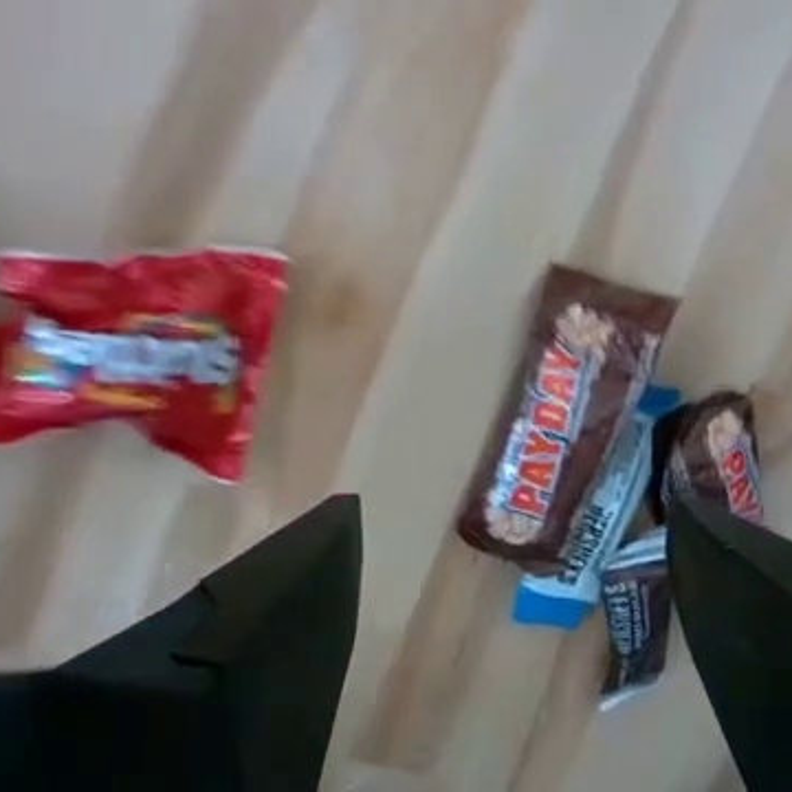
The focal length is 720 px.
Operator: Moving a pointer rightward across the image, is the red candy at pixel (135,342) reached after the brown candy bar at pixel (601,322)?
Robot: no
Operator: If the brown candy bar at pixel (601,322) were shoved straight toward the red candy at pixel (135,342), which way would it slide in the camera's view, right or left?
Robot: left
